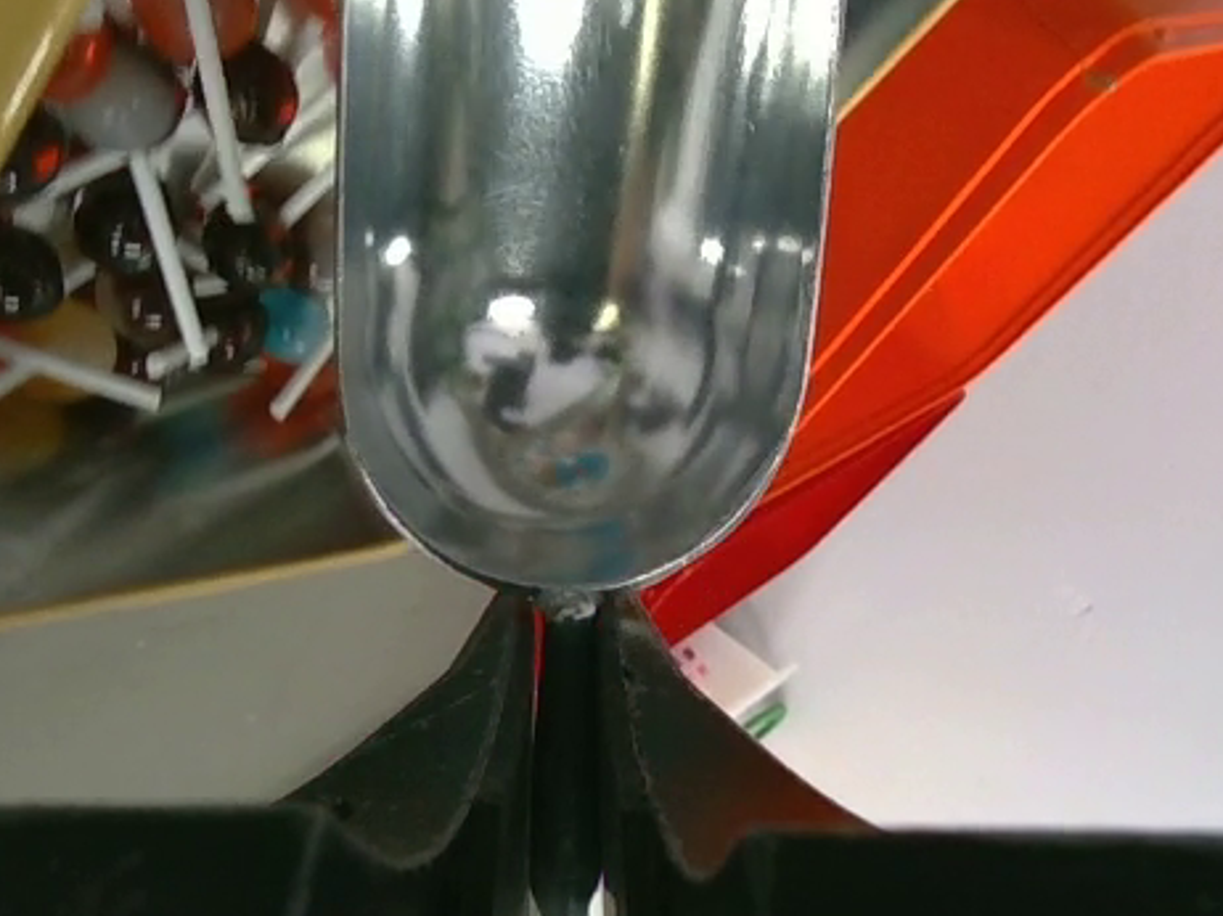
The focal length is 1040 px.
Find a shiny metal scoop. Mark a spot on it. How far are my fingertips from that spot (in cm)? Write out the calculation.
Where the fingertips would meet: pixel (572, 608), depth ~ 14.9 cm
Shiny metal scoop: pixel (594, 6), depth ~ 11.3 cm
Forward = object depth - fingertip depth = 11.3 - 14.9 = -3.6 cm
Right of the fingertips ~ 0.3 cm
Down from the fingertips ~ -7.1 cm
Distance = sqrt(forward**2 + right**2 + down**2) = sqrt((-3.6)**2 + 0.3**2 + (-7.1)**2) = 8.0 cm
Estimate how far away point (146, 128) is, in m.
0.13
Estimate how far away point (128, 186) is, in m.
0.14
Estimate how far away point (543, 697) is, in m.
0.10
